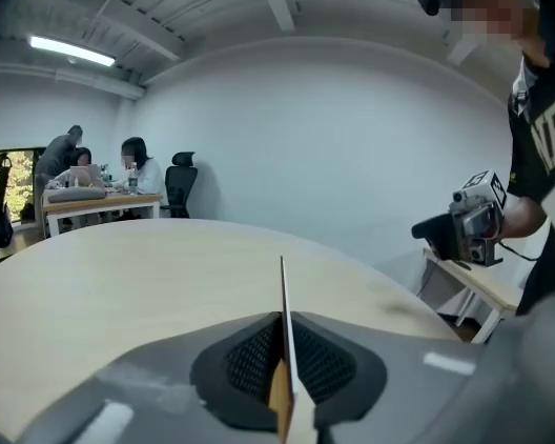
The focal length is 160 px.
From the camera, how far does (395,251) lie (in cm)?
125.7

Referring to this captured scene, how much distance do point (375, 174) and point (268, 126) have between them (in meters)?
1.09

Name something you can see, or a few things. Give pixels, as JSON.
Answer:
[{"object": "card stand", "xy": [287, 328]}, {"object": "table", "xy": [116, 275]}]

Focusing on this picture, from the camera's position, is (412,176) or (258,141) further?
(258,141)

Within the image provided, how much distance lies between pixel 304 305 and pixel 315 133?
1.47 meters

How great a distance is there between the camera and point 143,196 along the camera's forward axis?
0.92 metres

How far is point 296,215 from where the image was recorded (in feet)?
4.91

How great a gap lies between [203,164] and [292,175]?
106.3cm

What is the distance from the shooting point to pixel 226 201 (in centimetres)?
169.1

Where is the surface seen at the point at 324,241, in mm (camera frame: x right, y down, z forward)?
(442, 182, 1455)

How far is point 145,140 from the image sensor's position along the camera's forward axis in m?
1.98

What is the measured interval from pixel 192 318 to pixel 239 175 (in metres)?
1.58

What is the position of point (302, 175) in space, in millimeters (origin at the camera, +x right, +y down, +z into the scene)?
(226, -432, 1426)

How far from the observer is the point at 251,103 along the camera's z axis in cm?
144.5

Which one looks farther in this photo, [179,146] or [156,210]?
[179,146]

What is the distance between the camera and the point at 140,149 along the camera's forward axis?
1.04m

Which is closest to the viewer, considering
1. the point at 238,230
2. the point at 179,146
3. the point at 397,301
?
the point at 397,301

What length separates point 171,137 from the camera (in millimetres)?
1807
